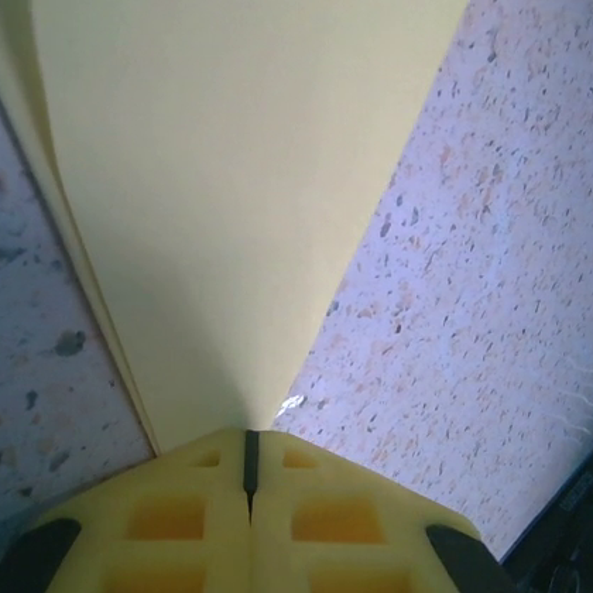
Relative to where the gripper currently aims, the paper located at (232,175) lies 0 cm to the left and 5 cm up.
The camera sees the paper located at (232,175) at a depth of 8 cm.
